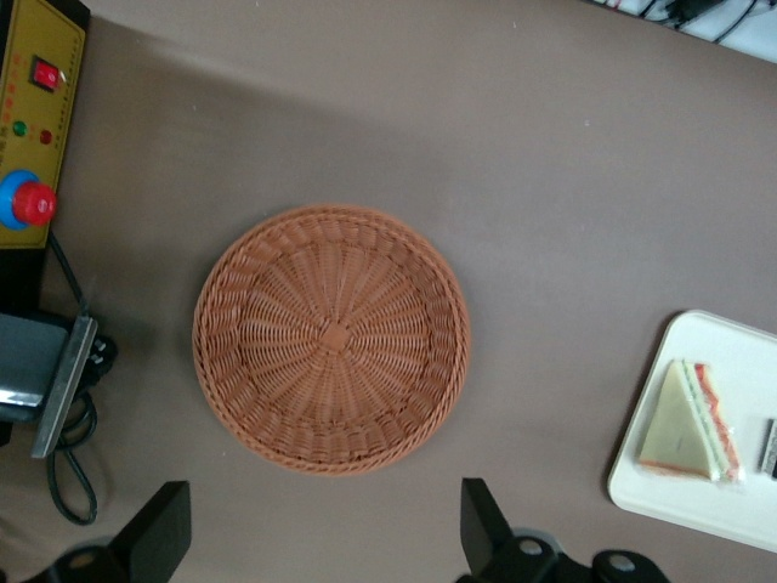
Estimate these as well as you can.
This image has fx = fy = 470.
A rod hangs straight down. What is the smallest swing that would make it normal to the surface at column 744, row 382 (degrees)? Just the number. 0
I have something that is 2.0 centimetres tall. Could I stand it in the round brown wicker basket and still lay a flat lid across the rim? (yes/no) yes
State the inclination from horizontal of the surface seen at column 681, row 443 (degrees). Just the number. 80
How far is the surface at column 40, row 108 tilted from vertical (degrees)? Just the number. 2
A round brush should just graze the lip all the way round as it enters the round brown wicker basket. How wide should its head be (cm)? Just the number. 28.0
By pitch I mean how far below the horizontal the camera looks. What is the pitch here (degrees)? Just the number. 84
